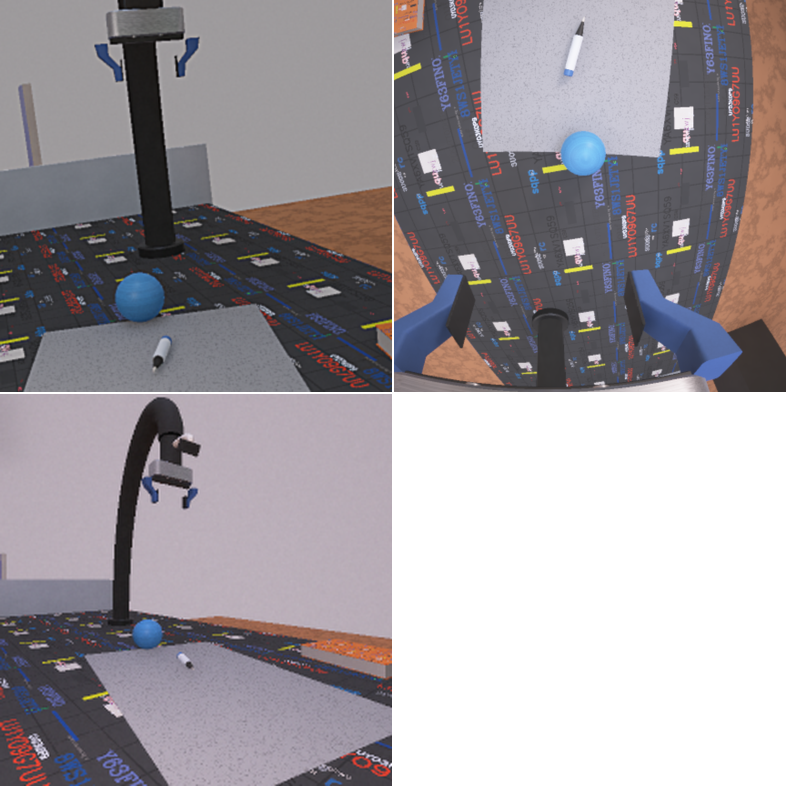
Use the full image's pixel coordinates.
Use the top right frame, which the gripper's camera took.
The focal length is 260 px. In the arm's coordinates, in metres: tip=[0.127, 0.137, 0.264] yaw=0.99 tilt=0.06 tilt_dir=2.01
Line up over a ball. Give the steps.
Ball: pixel (583, 153)
Going straight down, the gripper lands at: (550, 134)
Gap right in the image ≈ 0.044 m
Gap up in the image ≈ -0.014 m
Image right, in the arm's axes = (cos(yaw), sin(yaw)) = (cos(0.99), sin(0.99)) = (0.549, 0.836)
Image up, in the arm's axes = (-sin(yaw), cos(yaw)) = (-0.836, 0.549)
Move = gap right · image right + gap up · image up = 0.044 · (0.549, 0.836) + (-0.014) · (-0.836, 0.549) = (0.036, 0.029) m
Goal = tip + move = (0.127, 0.137) + (0.036, 0.029) = (0.163, 0.166) m
Distance to move = √(0.036² + 0.029²) = 0.046 m
Lined up before moving (within 0.02 m)? 0.046 ≥ 0.02, so no
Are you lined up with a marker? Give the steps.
Marker: pixel (574, 50)
Going straight down, the gripper lands at: (550, 134)
Gap right in the image ≈ 0.039 m
Gap up in the image ≈ 0.131 m
Image right, in the arm's axes = (cos(yaw), sin(yaw)) = (cos(0.99), sin(0.99)) = (0.549, 0.836)
Image up, in the arm's axes = (-sin(yaw), cos(yaw)) = (-0.836, 0.549)
Move = gap right · image right + gap up · image up = 0.039 · (0.549, 0.836) + 0.131 · (-0.836, 0.549) = (-0.088, 0.105) m
Goal = tip + move = (0.127, 0.137) + (-0.088, 0.105) = (0.039, 0.242) m
Distance to move = √((-0.088)² + 0.105²) = 0.137 m
Lined up (within 0.02 m)? 0.137 ≥ 0.02, so no
